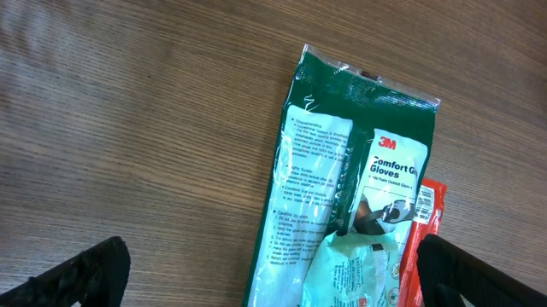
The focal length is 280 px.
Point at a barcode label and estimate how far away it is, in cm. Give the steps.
Pixel: (426, 194)
Edge pixels: (421, 223), (428, 188)
Size in the image = √((428 − 421)² + (223 − 188)²) = 36 px
True size ≈ 3.1 cm
Distance = focal length × true size ÷ size in the image = 280 × 3.1 ÷ 36 = 24.1 cm
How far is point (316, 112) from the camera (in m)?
0.206
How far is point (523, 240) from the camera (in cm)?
28.4
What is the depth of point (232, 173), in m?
0.203
